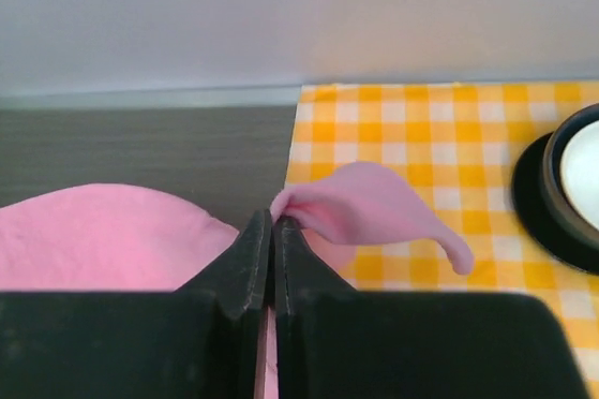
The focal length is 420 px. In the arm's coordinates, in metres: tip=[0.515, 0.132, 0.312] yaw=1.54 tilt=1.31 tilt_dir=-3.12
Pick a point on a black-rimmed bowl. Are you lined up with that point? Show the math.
Black-rimmed bowl: at (589, 187)
Where the gripper would land, going straight down: (330, 315)
Offset right in the picture ≈ 0.240 m
Offset up in the picture ≈ 0.102 m
Picture right, in the arm's axes = (cos(yaw), sin(yaw)) = (cos(1.54), sin(1.54)) = (0.031, 1.000)
Picture up, in the arm's axes = (-sin(yaw), cos(yaw)) = (-1.000, 0.031)
Move = offset right × picture right + offset up × picture up = 0.240 × (0.031, 1.000) + 0.102 × (-1.000, 0.031) = (-0.095, 0.243) m
Goal = tip + move = (0.515, 0.132) + (-0.095, 0.243) = (0.420, 0.375) m
Length of the move = √((-0.095)² + 0.243²) = 0.261 m
Lined up (within 0.02 m)? 0.261 ≥ 0.02, so no
